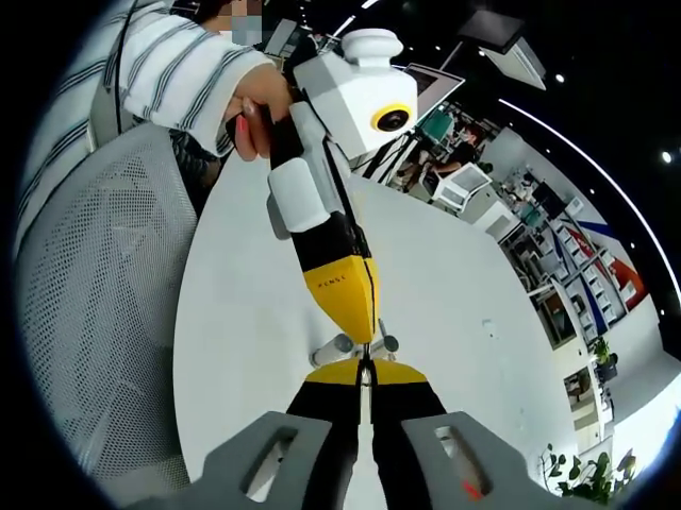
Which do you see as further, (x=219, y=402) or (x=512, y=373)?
(x=512, y=373)

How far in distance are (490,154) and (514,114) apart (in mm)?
1378

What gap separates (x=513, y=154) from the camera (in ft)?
13.377

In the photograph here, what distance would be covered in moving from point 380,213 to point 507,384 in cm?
50.2

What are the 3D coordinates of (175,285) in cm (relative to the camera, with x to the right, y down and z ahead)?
(-22.7, 3.1, 21.8)

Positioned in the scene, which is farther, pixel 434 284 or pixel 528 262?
pixel 528 262

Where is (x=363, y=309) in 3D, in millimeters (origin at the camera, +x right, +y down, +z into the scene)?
(4, 22, 102)

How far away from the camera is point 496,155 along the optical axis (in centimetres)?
443.7

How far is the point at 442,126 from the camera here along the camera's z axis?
148.4 centimetres

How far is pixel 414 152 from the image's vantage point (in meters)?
2.179

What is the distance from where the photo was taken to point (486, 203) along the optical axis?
2865 mm

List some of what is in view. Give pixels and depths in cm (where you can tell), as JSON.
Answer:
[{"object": "thin cotter pin", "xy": [364, 355]}, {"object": "pins", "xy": [338, 346], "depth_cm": 18.8}]

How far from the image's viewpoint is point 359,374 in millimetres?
91

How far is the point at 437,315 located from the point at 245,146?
0.389 meters

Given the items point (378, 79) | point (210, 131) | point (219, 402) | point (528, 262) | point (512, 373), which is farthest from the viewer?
point (528, 262)

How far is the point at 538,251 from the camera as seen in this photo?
3608 mm

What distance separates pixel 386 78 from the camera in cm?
9.3

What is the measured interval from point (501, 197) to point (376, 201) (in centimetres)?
404.5
